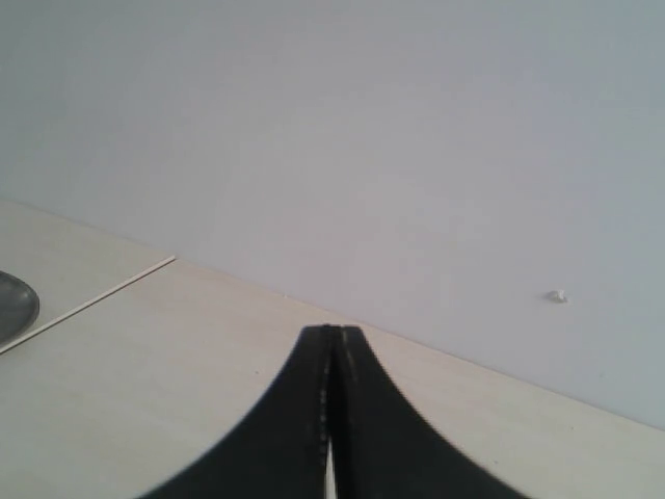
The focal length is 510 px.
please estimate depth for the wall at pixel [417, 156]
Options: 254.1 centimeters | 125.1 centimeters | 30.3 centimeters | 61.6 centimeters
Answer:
61.6 centimeters
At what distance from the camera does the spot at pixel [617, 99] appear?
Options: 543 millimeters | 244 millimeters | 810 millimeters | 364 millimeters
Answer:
543 millimeters
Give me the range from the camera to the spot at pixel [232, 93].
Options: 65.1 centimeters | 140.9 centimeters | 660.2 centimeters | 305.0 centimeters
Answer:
65.1 centimeters
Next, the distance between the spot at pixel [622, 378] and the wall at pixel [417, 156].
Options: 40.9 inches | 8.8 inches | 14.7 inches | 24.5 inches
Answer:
14.7 inches
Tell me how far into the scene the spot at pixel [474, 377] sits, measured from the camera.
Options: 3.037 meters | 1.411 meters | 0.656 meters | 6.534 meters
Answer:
0.656 meters
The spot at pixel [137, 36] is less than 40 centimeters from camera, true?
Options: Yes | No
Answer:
No
